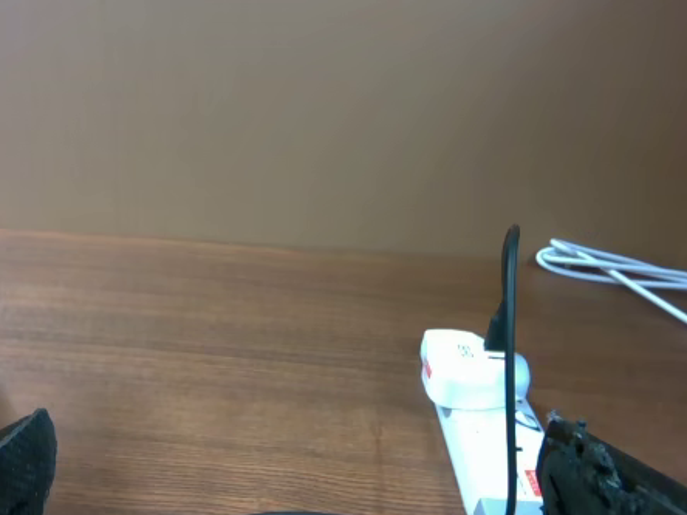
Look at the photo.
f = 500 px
> If I'm looking through this camera, how far away is the spot at pixel <364, 384>, in mm?
411
> What distance is the white adapter seen at <463, 367> from the camera at, in mm?
354
> Give me the range from the camera to the table seen at <598, 330>. Give it in mm.
539
> Let me know the depth of the spot at pixel <536, 504>. Give it in mm.
292
> What's the z-distance of the spot at pixel <314, 470> from the camera, in mm?
325
> Work out how far the spot at pixel <423, 113> is from the camera's viewpoint. Give it in mm.
592
> Distance of the spot at pixel <675, 223> from the lens, in mm?
680
